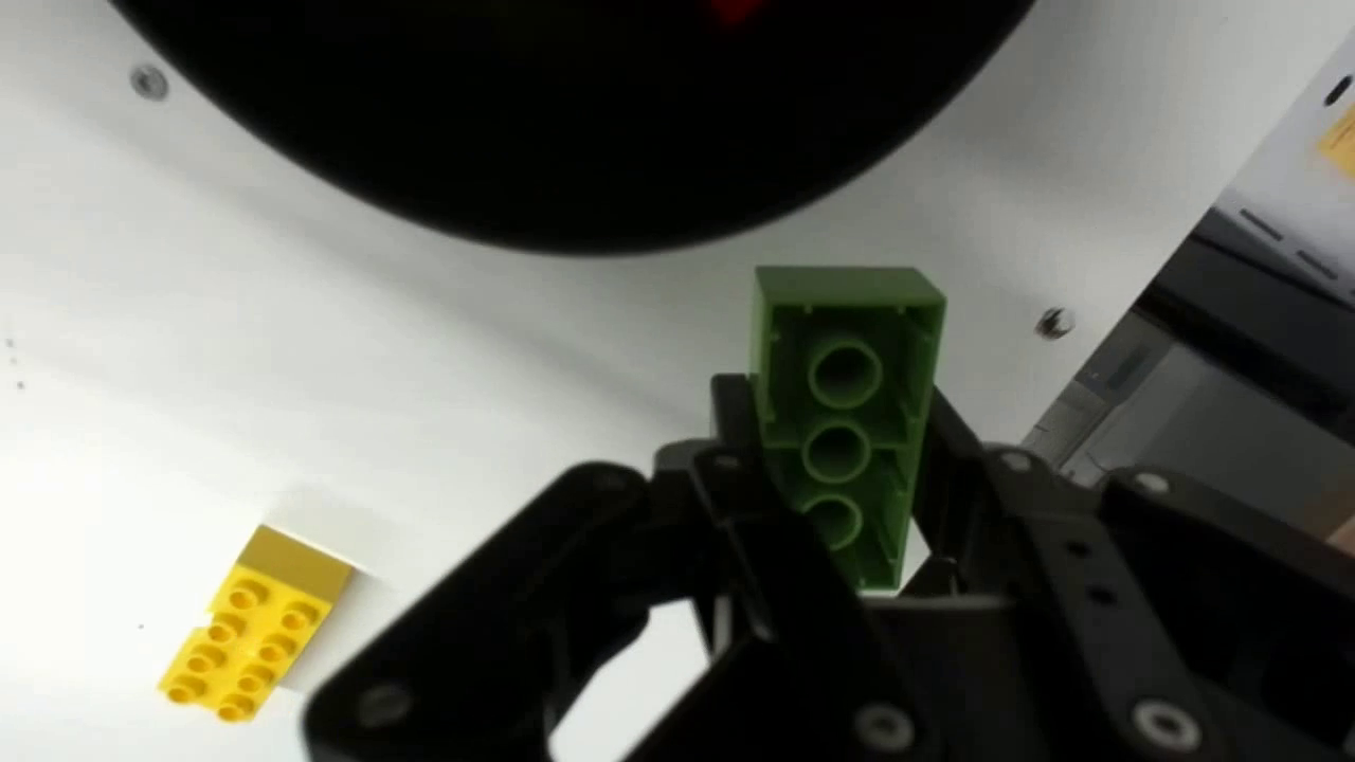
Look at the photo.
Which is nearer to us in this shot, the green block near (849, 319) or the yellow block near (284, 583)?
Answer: The nearer one is the green block.
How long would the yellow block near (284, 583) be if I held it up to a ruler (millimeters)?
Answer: 65 millimeters, roughly.
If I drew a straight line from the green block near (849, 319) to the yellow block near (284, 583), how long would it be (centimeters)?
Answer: Looks like 19 centimeters.
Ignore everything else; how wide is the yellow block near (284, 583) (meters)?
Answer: Close to 0.03 meters.
